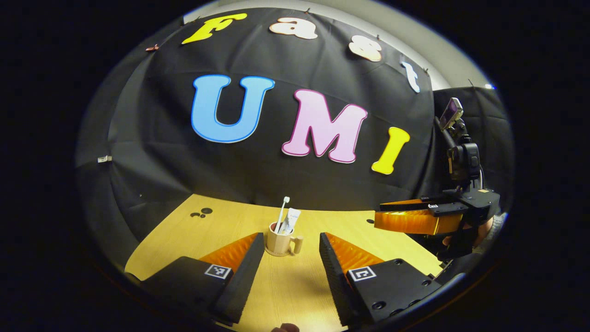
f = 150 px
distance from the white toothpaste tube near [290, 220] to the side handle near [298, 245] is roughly 9 cm
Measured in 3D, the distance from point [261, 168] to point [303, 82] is 45 cm.
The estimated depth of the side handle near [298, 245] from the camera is 38 cm.
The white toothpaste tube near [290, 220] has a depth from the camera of 40 cm.
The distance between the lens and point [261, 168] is 62 cm.
